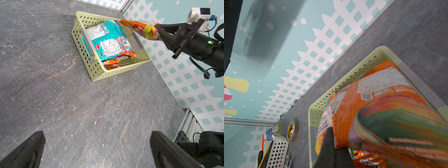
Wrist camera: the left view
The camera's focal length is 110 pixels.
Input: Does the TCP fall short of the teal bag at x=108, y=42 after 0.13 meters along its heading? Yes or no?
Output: Yes.
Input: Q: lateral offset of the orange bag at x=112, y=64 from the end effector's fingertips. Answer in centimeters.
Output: Right: 6 centimeters.
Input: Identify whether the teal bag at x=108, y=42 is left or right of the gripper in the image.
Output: Right.
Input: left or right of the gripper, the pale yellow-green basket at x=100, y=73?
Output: Right.
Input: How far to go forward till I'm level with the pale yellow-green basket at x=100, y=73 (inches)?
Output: ~9 inches.
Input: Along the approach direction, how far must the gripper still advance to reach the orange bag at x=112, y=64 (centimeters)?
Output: ~33 centimeters.
